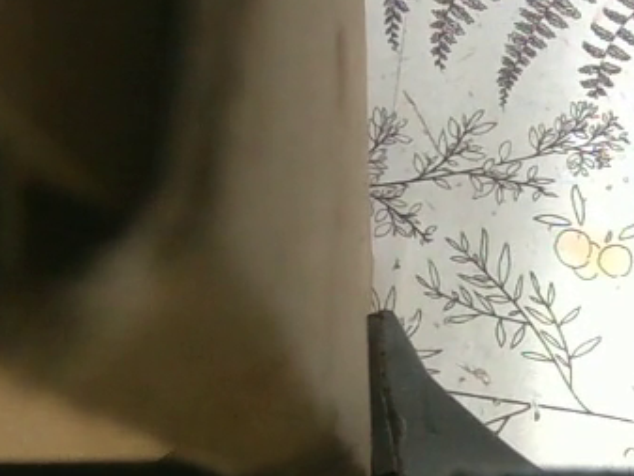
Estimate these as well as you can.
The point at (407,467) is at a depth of 3.1 inches.
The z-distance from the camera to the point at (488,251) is 7.8 inches.
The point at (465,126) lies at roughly 7.9 inches from the camera.
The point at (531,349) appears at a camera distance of 7.7 inches.
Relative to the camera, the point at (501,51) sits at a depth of 8.0 inches.
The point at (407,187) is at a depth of 7.9 inches.
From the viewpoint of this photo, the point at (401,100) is 8.0 inches away.
